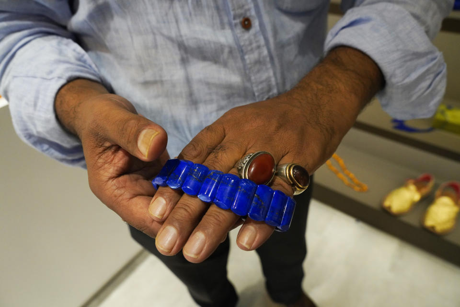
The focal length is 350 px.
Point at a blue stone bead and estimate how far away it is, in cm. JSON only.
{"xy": [244, 197], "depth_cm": 24.0}
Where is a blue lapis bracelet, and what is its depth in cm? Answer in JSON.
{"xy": [228, 192], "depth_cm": 24.0}
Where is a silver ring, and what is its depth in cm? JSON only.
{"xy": [257, 167], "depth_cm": 24.9}
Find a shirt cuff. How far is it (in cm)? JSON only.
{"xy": [42, 91], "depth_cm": 32.4}
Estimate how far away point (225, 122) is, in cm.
28.5
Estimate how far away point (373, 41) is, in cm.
31.3
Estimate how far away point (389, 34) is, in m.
0.312
